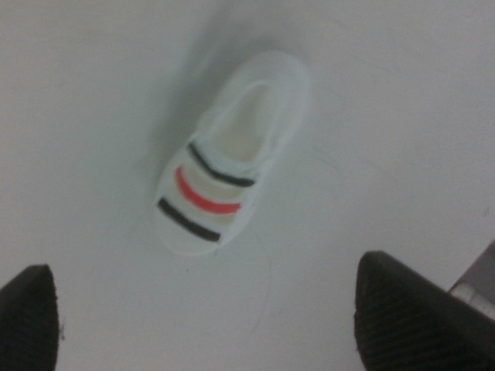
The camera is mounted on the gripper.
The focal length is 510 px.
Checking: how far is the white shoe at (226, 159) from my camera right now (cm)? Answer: approximately 26.0cm
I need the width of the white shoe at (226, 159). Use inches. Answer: approximately 1.8in
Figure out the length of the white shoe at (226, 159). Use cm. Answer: approximately 12.8cm
